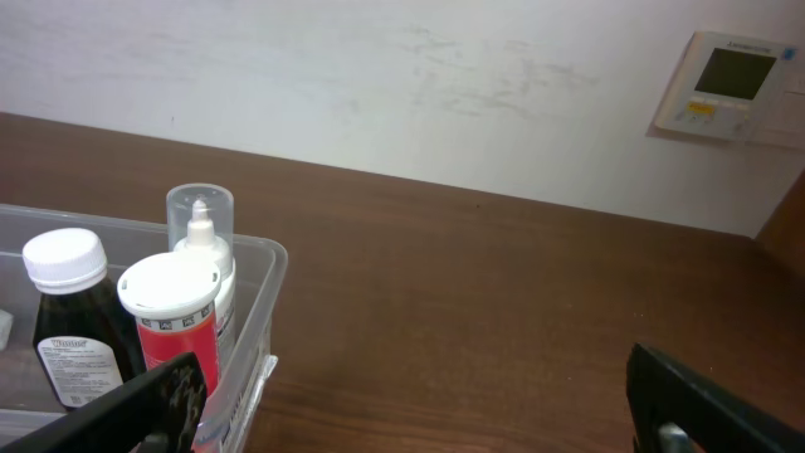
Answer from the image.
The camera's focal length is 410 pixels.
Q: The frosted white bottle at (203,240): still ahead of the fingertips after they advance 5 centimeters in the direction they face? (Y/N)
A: Y
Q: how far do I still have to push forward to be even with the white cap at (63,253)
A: roughly 9.3 centimeters
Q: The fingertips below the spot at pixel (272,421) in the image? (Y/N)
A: N
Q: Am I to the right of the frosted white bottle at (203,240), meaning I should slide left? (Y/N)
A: Y
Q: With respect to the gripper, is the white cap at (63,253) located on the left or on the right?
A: left
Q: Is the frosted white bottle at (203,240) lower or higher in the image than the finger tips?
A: higher
